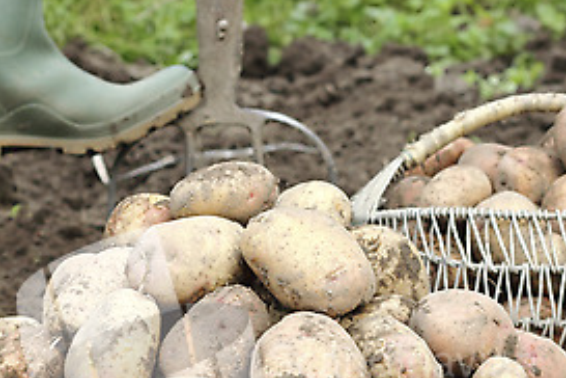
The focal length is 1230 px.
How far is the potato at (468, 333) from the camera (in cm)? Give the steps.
Edges: (436, 291), (488, 358)
Real size ~ 17.2 cm
Apparent size = sqrt((488 - 436)**2 + (358 - 291)**2) = 85 px
Depth = focal length * real size / apparent size = 1230 * 17.2 / 85 = 248.9 cm
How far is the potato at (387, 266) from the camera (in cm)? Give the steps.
Edges: (380, 225), (409, 301)
Real size ~ 17.4 cm
Apparent size = sqrt((409 - 380)**2 + (301 - 225)**2) = 81 px
Depth = focal length * real size / apparent size = 1230 * 17.4 / 81 = 264.2 cm
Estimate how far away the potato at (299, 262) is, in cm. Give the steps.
Edges: (245, 262), (370, 262)
Real size ~ 24.4 cm
Apparent size = 370 - 245 = 125 px
Depth = focal length * real size / apparent size = 1230 * 24.4 / 125 = 240.1 cm
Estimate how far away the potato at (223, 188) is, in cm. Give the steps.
Edges: (173, 187), (278, 194)
Real size ~ 22.2 cm
Apparent size = sqrt((278 - 173)**2 + (194 - 187)**2) = 105 px
Depth = focal length * real size / apparent size = 1230 * 22.2 / 105 = 260.1 cm
